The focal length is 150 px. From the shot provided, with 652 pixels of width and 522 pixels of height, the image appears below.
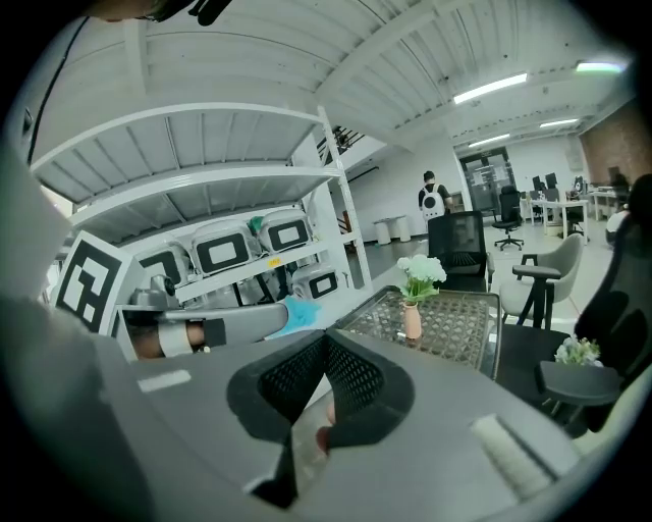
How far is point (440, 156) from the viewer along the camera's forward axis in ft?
9.233

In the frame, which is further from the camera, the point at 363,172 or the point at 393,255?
the point at 363,172

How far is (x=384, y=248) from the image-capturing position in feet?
12.575

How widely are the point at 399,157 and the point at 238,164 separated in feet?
13.516

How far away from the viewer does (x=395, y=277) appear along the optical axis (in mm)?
2301

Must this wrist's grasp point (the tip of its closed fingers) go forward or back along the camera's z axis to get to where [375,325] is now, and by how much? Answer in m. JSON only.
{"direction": "forward", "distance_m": 0.511}

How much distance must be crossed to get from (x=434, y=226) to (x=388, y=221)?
3.293m

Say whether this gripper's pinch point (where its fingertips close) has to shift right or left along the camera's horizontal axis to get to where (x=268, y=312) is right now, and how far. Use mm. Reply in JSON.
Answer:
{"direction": "left", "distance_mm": 38}

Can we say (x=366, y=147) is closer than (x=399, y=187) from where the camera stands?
Yes

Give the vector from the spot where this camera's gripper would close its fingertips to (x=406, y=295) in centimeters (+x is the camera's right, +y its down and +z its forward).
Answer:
(26.3, 7.4, 33.8)

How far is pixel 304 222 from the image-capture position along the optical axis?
37.91 inches

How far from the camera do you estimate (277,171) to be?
696 millimetres

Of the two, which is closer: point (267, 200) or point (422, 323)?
point (422, 323)

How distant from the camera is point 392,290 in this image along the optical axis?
87.2cm

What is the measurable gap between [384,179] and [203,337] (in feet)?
16.049

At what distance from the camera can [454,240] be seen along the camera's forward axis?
1066mm

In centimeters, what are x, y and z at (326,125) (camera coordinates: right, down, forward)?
(0.3, -91.5, 89.8)

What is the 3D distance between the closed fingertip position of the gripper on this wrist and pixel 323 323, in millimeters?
738

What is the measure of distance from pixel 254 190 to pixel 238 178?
0.266 meters

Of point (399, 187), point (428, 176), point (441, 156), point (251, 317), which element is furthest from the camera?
point (399, 187)

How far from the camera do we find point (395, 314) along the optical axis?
0.645 metres

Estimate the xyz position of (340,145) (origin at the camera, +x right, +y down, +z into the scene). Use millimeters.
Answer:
(435, -3256, 3977)

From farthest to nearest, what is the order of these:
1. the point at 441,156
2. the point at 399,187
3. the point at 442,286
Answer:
1. the point at 399,187
2. the point at 441,156
3. the point at 442,286

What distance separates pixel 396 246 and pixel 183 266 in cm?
400.3

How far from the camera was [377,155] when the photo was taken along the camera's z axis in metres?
3.561

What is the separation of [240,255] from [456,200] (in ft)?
14.002

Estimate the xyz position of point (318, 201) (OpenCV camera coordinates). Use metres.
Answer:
(-0.072, -0.497, 1.374)
